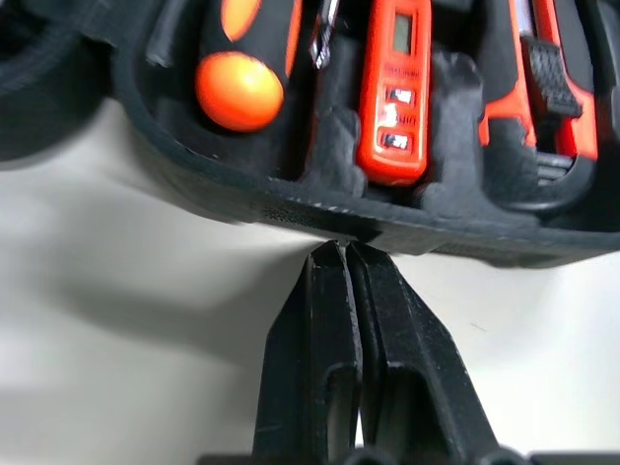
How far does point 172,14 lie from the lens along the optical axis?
9.6cm

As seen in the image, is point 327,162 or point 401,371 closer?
point 401,371

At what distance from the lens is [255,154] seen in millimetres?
105

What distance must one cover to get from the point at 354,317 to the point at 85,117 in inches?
3.42

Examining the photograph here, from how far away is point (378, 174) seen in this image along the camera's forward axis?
97 mm

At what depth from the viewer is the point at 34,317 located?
89 mm

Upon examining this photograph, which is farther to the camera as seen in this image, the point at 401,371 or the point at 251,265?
the point at 251,265

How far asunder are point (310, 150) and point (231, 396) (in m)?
0.061

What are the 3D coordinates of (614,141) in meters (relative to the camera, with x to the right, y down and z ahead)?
(0.091, -0.027, 0.115)

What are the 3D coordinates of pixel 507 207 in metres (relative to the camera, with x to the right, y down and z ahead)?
(0.052, -0.007, 0.102)

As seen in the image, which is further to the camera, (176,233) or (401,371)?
(176,233)

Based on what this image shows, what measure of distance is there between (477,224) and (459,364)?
3.4 centimetres

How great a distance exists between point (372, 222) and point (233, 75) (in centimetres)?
4.9

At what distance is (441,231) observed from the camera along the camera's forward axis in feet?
0.273

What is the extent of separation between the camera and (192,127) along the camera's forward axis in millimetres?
101

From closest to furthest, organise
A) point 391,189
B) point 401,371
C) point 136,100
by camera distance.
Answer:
1. point 401,371
2. point 136,100
3. point 391,189

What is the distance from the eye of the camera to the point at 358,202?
0.080 metres

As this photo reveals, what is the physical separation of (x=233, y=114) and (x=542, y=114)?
3.63 inches

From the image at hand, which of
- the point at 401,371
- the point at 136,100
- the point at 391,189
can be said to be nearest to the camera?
the point at 401,371

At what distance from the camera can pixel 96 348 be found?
0.292 feet

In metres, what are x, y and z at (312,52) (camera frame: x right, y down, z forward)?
(0.001, -0.050, 0.108)

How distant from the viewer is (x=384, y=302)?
7.0 centimetres

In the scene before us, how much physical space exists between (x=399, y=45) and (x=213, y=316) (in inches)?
3.39
